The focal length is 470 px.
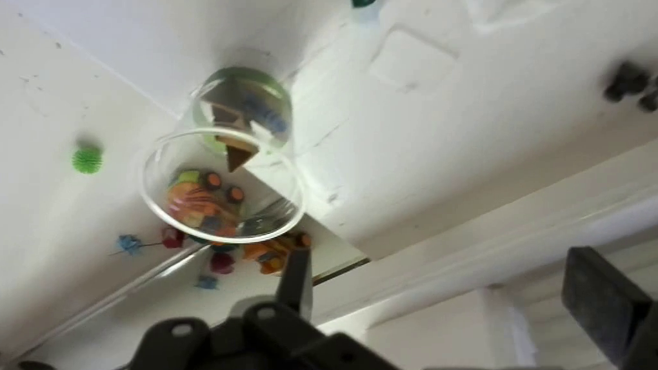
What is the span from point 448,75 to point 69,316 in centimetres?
111.5

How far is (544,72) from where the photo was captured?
333 mm

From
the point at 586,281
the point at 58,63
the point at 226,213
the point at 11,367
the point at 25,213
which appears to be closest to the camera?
the point at 586,281

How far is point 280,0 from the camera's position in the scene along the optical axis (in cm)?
30.5

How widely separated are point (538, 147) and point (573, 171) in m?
0.044

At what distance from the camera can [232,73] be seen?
29.9 cm

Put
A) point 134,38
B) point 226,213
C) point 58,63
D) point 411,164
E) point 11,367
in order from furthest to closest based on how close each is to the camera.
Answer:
point 11,367 > point 226,213 > point 58,63 > point 411,164 > point 134,38

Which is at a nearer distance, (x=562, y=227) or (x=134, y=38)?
(x=134, y=38)

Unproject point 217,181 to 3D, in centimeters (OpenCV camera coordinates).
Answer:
(-17.1, -0.5, 73.8)

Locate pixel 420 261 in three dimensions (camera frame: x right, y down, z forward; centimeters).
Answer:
(9.1, 7.6, 46.6)

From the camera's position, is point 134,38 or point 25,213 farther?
point 25,213

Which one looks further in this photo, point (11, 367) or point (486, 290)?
point (11, 367)

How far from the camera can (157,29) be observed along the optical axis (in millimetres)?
325

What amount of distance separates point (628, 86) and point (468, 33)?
0.120m

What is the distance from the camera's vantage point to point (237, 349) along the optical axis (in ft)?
0.365

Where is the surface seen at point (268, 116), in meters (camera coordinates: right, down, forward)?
(-0.036, -0.041, 0.287)

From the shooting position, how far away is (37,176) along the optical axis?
2.514ft

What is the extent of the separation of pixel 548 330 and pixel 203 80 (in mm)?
348

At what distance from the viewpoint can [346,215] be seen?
0.467m

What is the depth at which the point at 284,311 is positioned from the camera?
11.6cm

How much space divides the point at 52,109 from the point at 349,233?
456mm

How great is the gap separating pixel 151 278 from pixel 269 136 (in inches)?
30.34

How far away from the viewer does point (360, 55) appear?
331mm
